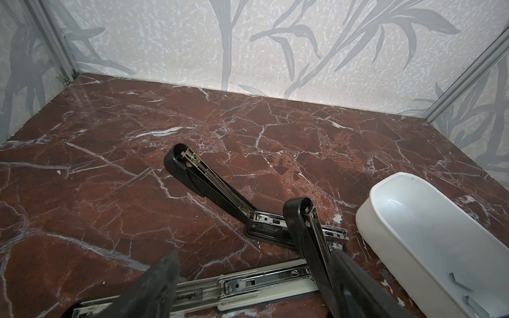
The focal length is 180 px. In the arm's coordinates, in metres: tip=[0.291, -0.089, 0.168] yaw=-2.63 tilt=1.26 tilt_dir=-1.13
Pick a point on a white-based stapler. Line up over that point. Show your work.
White-based stapler: pixel (275, 279)
Spot straight below the gripper: (223, 308)
Offset right in the image ≈ 0.058 m
Offset up in the image ≈ 0.024 m
Image right, in the arm's axes = (cos(yaw), sin(yaw)) = (cos(-2.63), sin(-2.63)) = (-0.872, -0.490)
Image up, in the arm's axes = (-sin(yaw), cos(yaw)) = (0.490, -0.872)
Move = offset right × image right + offset up × image up = 0.058 × (-0.872, -0.490) + 0.024 × (0.490, -0.872) = (-0.039, -0.049) m
Target = tip + move = (0.291, -0.089) + (-0.039, -0.049) = (0.252, -0.138) m
Length of the move = √((-0.039)² + (-0.049)²) = 0.063 m
Lined up already (within 0.02 m)? 0.063 ≥ 0.02, so no
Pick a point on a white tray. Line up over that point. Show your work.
White tray: pixel (386, 242)
Spot straight below the gripper: (223, 308)
Offset right in the image ≈ 0.224 m
Offset up in the image ≈ 0.069 m
Image right, in the arm's axes = (cos(yaw), sin(yaw)) = (cos(-2.63), sin(-2.63)) = (-0.872, -0.490)
Image up, in the arm's axes = (-sin(yaw), cos(yaw)) = (0.490, -0.872)
Move = offset right × image right + offset up × image up = 0.224 × (-0.872, -0.490) + 0.069 × (0.490, -0.872) = (-0.162, -0.170) m
Target = tip + move = (0.291, -0.089) + (-0.162, -0.170) = (0.129, -0.259) m
Length of the move = √((-0.162)² + (-0.170)²) = 0.235 m
Lined up already (within 0.02 m)? 0.235 ≥ 0.02, so no
